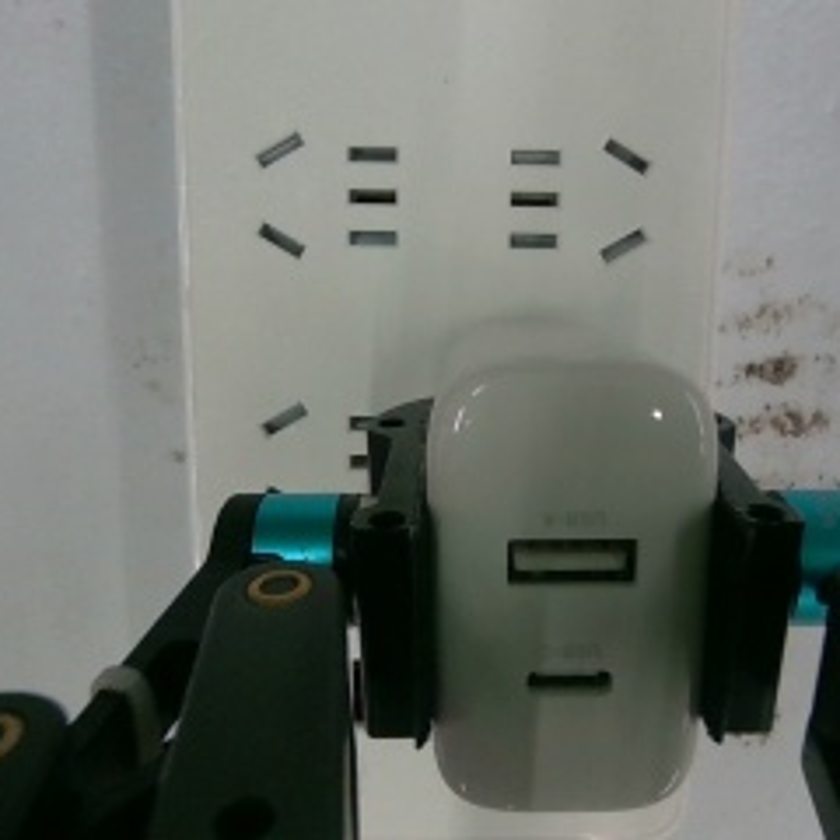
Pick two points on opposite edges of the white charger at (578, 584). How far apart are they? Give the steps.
True span ≈ 2.8 cm
Edge pixels: (439, 584), (705, 584)
Apparent span = 705 − 439 = 266 px
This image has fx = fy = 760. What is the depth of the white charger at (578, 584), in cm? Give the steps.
Distance = focal length × true span ÷ apparent span = 760 × 2.8 ÷ 266 = 8.0 cm
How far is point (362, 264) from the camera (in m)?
0.119
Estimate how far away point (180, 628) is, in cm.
7.3
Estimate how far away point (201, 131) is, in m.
0.114
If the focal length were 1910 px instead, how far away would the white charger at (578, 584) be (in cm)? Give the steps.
Distance = focal length × true span ÷ apparent span = 1910 × 2.8 ÷ 266 = 20.1 cm
